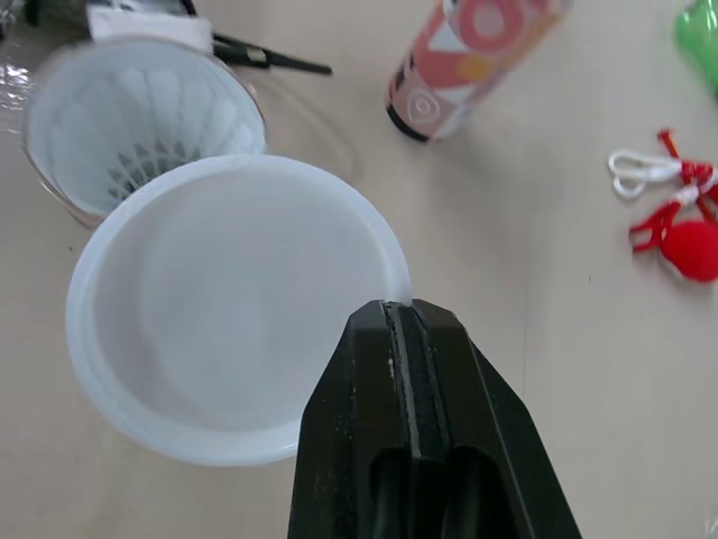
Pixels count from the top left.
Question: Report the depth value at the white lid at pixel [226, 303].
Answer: It's about 113 mm away.

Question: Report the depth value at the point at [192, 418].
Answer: It's about 101 mm away.

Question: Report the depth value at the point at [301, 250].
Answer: It's about 113 mm away.

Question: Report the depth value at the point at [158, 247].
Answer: It's about 105 mm away.

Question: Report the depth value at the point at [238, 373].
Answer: It's about 111 mm away.

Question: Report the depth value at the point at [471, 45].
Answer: It's about 258 mm away.

